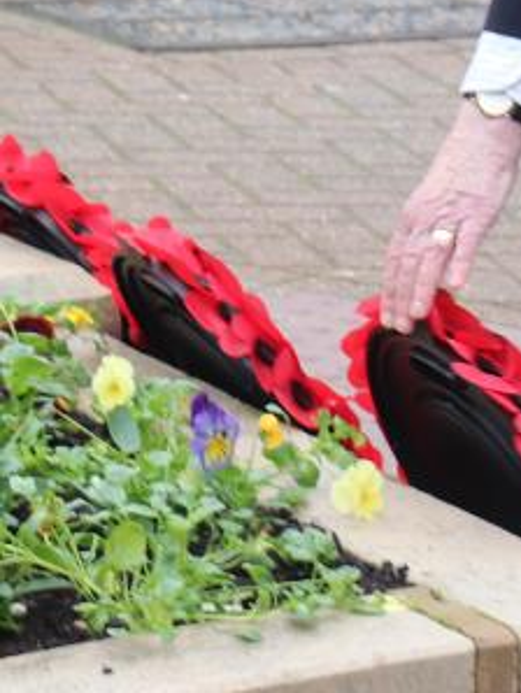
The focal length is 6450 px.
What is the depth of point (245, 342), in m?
7.15
